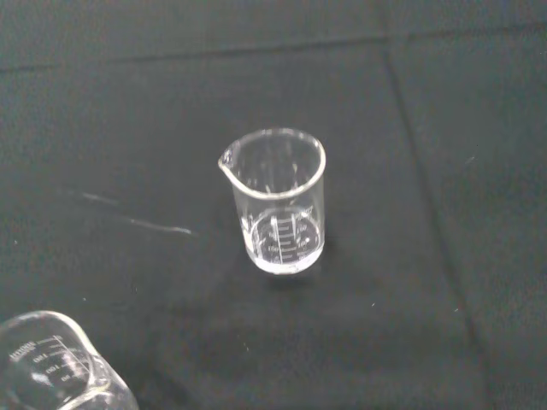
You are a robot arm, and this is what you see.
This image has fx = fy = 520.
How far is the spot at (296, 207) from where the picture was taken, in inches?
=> 13.7 in
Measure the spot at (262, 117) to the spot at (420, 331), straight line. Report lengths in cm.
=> 26.7 cm
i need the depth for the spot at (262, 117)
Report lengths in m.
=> 0.530 m
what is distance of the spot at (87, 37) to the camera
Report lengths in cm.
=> 65.2 cm
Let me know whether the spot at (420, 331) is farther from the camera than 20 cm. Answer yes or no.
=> Yes
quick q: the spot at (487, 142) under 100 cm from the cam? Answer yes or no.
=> Yes
